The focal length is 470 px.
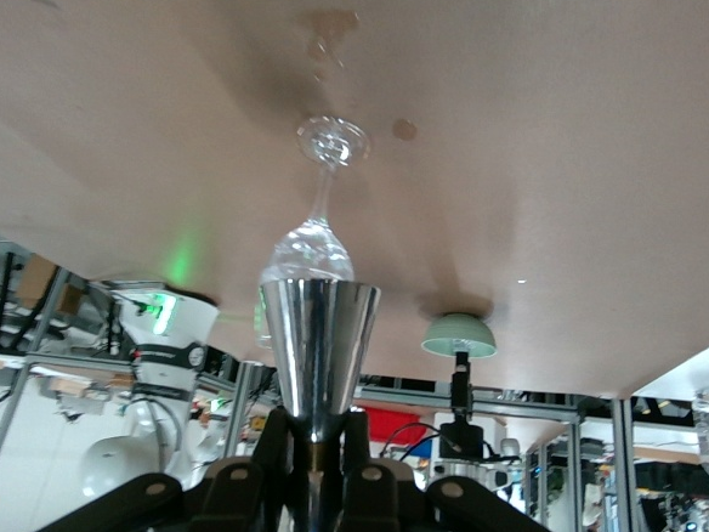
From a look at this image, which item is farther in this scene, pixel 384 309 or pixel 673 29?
pixel 384 309

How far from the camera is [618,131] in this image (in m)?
0.380

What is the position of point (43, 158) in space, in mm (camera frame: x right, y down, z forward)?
(-357, -123, 531)

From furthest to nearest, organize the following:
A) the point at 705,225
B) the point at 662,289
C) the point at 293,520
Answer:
1. the point at 662,289
2. the point at 705,225
3. the point at 293,520

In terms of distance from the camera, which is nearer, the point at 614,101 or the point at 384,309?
the point at 614,101

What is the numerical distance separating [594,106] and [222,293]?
29.08 inches

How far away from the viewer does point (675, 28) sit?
293 mm

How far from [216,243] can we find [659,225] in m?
0.563

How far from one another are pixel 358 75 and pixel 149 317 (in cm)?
74.6

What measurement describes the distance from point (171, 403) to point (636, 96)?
87.7 centimetres

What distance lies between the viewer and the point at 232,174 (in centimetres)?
51.4

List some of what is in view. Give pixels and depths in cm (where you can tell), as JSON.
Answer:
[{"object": "glass", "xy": [315, 243]}, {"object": "cup", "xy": [318, 341], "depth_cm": 13.9}]

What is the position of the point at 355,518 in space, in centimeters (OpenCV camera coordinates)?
(0.0, 5.1, 9.3)

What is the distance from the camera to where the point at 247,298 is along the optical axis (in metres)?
0.930

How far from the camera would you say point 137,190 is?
575 mm

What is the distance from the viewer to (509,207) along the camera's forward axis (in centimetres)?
50.3

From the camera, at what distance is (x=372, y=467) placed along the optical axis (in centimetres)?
11.9

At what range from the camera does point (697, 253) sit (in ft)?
1.768
